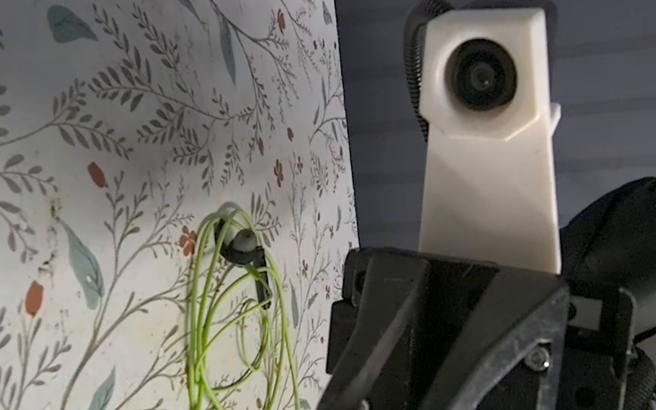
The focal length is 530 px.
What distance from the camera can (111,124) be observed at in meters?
0.218

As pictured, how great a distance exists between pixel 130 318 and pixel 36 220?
0.183 feet

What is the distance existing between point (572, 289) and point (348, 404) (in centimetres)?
9.3

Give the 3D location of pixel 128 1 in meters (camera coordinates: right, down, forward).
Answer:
(-0.079, -0.075, 0.235)

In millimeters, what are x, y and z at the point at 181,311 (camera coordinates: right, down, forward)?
(-66, 47, 251)

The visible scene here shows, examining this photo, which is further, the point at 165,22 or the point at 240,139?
the point at 240,139

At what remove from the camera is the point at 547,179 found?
0.162m

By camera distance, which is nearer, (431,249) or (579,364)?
(579,364)

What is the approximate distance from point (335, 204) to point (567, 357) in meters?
0.363

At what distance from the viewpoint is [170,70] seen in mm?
260

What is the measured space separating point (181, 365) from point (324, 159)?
27.3cm

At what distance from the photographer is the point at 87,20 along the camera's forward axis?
0.211m

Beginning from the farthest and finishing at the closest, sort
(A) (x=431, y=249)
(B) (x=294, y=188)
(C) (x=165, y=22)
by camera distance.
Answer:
(B) (x=294, y=188) → (C) (x=165, y=22) → (A) (x=431, y=249)

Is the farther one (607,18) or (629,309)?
(607,18)

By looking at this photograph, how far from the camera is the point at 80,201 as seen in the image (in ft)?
0.649

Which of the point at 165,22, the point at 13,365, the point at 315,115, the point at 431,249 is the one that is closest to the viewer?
the point at 13,365

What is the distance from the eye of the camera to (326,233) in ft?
1.584

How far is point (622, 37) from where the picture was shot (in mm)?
541

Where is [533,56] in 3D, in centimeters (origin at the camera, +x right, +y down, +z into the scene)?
(5.5, -3.6, 14.2)

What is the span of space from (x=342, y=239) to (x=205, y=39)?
274mm

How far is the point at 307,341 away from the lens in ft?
1.367

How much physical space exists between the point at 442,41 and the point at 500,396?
0.095 metres

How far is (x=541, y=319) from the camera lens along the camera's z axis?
13.8 centimetres
